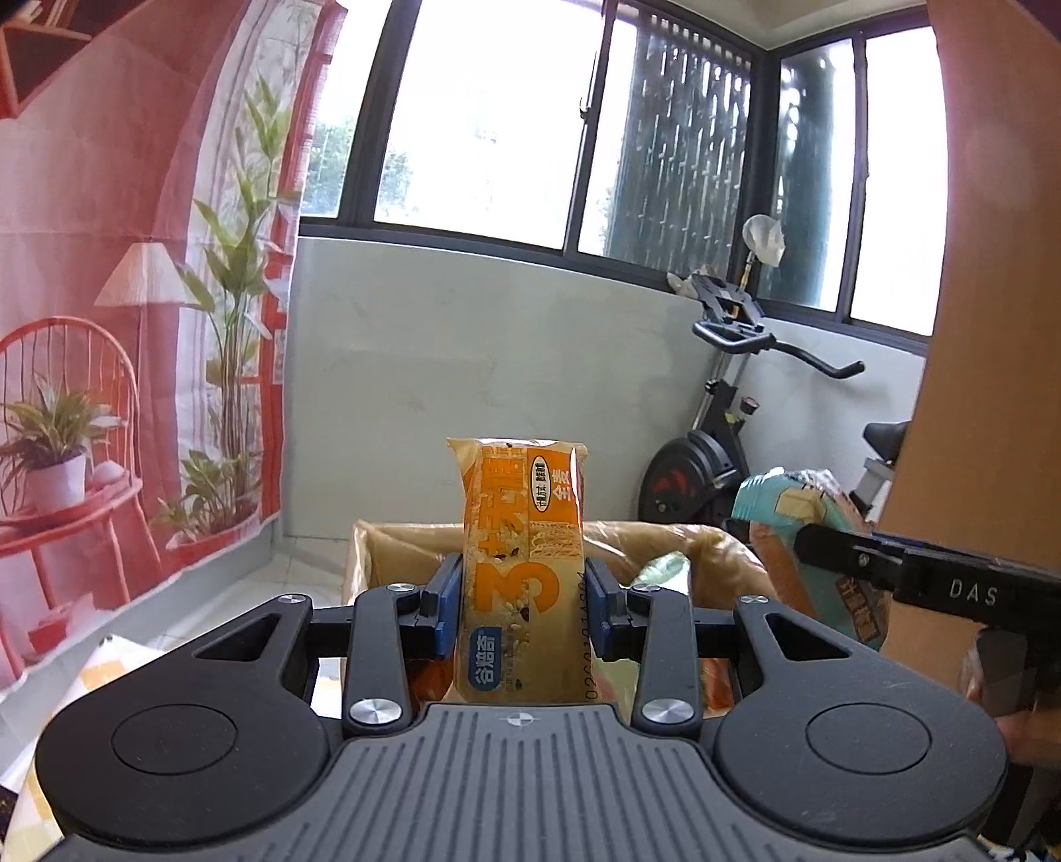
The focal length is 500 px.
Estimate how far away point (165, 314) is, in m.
0.76
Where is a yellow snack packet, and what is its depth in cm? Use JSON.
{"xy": [524, 636], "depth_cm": 12.8}
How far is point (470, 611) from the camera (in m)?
0.13
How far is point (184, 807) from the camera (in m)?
0.04
